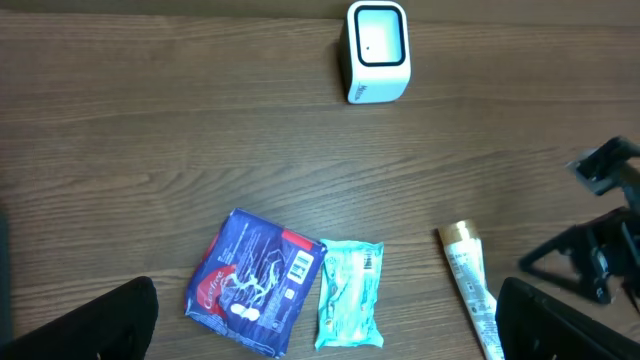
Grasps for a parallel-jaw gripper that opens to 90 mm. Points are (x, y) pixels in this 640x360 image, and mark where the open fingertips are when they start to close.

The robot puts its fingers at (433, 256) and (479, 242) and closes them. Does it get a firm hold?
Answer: Yes

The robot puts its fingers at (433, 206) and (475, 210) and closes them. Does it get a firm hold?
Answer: No

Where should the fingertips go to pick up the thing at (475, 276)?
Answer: [[431, 262], [485, 259]]

